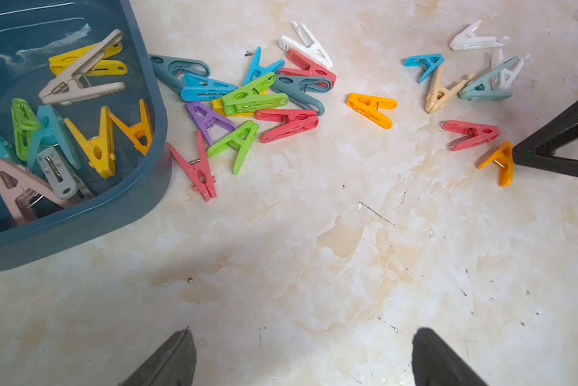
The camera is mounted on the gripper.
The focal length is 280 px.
the smaller group at <488, 94> lateral side relative to the gripper: Right.
remaining fingertip advance to the smaller group at <488, 94>: 9.8 inches.
gripper lateral delta to the storage box at <138, 209>: 4.2 inches to the left.
